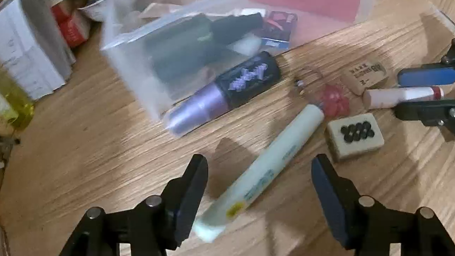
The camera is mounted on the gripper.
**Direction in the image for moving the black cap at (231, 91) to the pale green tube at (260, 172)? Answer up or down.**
down

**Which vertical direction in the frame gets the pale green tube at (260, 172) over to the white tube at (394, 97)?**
up

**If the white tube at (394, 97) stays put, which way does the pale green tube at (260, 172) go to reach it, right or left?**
right

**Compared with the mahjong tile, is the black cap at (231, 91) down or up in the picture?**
up

